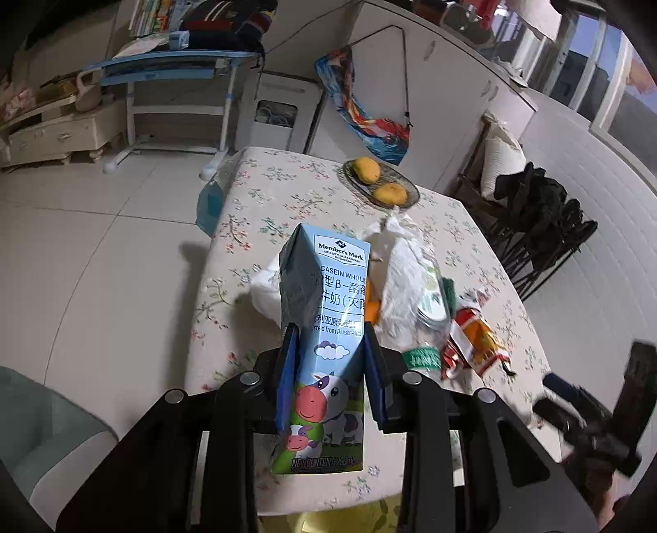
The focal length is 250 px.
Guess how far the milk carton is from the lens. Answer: ~9.9 cm
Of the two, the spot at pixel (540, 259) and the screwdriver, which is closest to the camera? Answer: There isn't a screwdriver in this view.
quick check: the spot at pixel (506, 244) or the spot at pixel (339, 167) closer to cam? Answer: the spot at pixel (339, 167)
